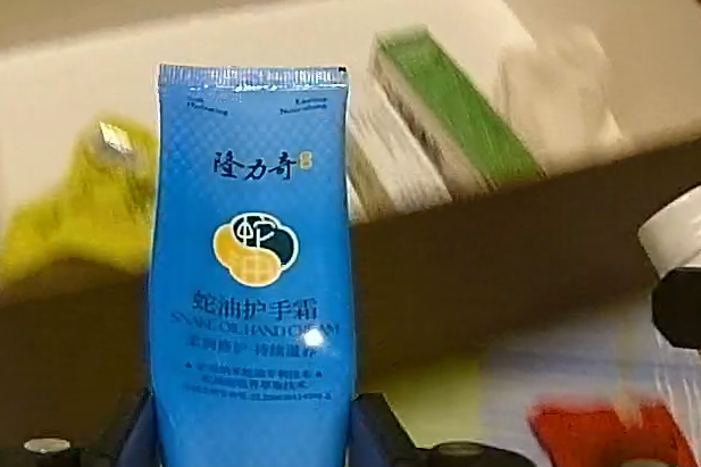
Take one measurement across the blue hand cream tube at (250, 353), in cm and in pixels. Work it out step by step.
Actual span ~ 4.0 cm
Edge pixels: (149, 353), (355, 353)
Apparent span = 355 - 149 = 206 px
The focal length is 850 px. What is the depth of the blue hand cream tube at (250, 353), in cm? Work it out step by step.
Distance from the camera = focal length * actual span / apparent span = 850 * 4.0 / 206 = 16.5 cm
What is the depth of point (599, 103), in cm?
39.7
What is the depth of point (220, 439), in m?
0.15
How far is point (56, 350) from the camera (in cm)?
24.3
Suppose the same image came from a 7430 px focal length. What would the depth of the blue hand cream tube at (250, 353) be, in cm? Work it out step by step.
Distance from the camera = focal length * actual span / apparent span = 7430 * 4.0 / 206 = 144.3 cm
